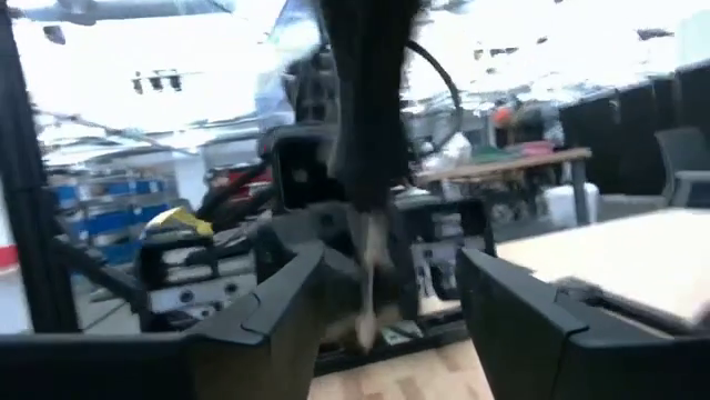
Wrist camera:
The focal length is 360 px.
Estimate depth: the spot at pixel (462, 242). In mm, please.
226 mm

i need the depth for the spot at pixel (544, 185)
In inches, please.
121.6 in

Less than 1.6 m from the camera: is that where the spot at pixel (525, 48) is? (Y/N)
N

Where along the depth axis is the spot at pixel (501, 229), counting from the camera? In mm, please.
3033 mm

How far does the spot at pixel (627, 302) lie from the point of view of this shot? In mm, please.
539 mm

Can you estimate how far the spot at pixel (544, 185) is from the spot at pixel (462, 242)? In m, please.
3.251 m

